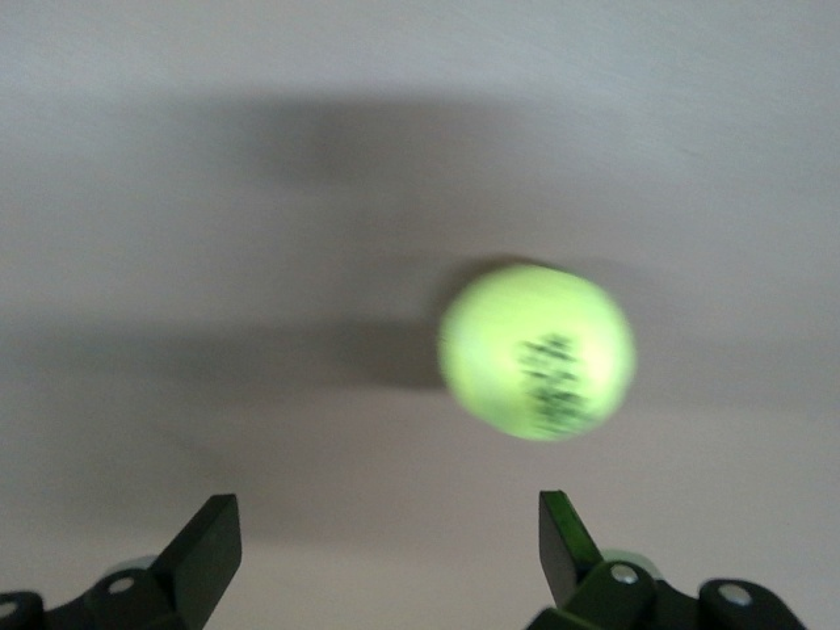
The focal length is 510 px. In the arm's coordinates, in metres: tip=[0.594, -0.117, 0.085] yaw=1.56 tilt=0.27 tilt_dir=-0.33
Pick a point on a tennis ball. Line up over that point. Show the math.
Tennis ball: pixel (534, 341)
Spot straight below the gripper: (414, 372)
Gap right in the picture ≈ 0.048 m
Gap up in the picture ≈ 0.042 m
Picture right, in the arm's axes = (cos(yaw), sin(yaw)) = (cos(1.56), sin(1.56)) = (0.011, 1.000)
Picture up, in the arm's axes = (-sin(yaw), cos(yaw)) = (-1.000, 0.011)
Move = gap right × picture right + gap up × picture up = 0.048 × (0.011, 1.000) + 0.042 × (-1.000, 0.011) = (-0.041, 0.048) m
Goal = tip + move = (0.594, -0.117) + (-0.041, 0.048) = (0.553, -0.069) m
Distance to move = √((-0.041)² + 0.048²) = 0.063 m
Already lined up (within 0.02 m)? 0.063 ≥ 0.02, so no
